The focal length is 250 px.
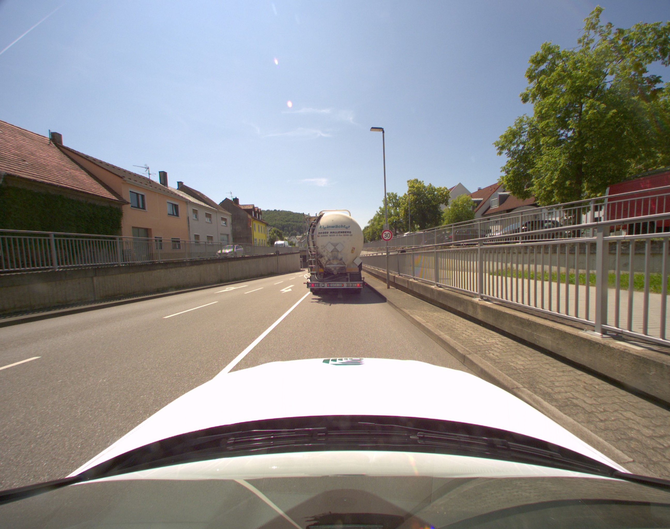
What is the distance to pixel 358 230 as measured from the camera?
10.5 meters

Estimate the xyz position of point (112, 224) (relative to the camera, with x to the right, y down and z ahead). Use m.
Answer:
(-16.55, -2.76, 18.22)

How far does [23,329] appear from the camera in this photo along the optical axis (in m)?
6.27

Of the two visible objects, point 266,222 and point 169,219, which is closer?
point 169,219

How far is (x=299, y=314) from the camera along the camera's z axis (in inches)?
298

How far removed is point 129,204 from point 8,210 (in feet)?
24.5

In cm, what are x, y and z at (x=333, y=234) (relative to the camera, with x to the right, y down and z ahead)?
(-27, -114, 1021)

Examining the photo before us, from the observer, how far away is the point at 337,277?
10.9 metres

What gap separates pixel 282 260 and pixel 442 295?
3805cm

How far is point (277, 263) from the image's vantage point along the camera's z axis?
1534 inches

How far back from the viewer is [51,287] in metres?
8.43

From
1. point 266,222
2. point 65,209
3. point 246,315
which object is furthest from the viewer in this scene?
point 266,222

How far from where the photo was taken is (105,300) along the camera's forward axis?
1039 centimetres

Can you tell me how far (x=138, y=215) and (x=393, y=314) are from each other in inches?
931

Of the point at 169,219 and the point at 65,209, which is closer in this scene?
the point at 65,209

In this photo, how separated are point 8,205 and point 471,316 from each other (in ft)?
68.2

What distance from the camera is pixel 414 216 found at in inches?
1064

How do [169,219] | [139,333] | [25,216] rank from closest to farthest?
[139,333] → [25,216] → [169,219]

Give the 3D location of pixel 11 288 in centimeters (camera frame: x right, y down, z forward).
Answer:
(-974, 76, 743)

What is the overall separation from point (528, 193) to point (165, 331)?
17695mm

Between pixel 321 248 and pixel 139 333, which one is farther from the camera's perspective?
pixel 321 248

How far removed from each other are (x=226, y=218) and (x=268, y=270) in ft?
40.6

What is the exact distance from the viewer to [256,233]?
2156 inches
